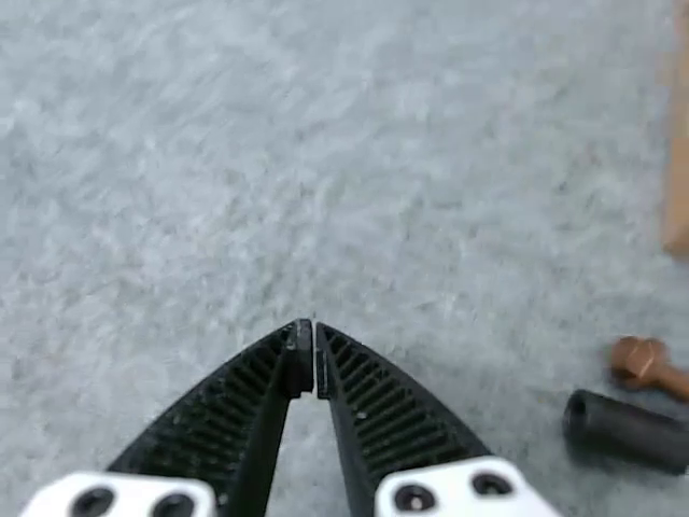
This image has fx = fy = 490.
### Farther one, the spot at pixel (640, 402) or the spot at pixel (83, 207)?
spot at pixel (83, 207)

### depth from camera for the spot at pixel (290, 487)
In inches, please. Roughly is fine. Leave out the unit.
6

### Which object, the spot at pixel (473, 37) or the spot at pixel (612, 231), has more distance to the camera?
spot at pixel (473, 37)

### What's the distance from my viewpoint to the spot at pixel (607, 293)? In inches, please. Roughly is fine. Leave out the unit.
7

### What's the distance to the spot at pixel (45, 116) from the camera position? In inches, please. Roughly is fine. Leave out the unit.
9

